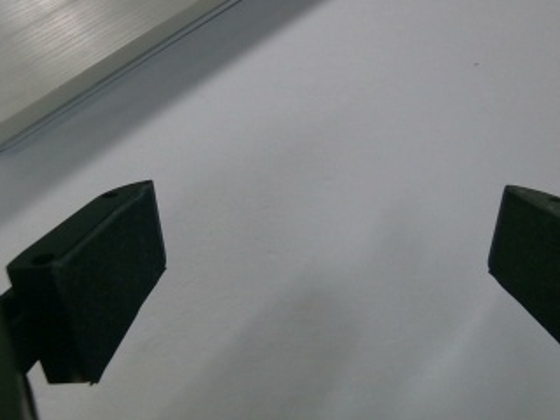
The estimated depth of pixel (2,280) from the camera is 0.165 m.
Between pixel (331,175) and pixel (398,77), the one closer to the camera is pixel (331,175).
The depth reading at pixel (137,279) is 0.088 m.
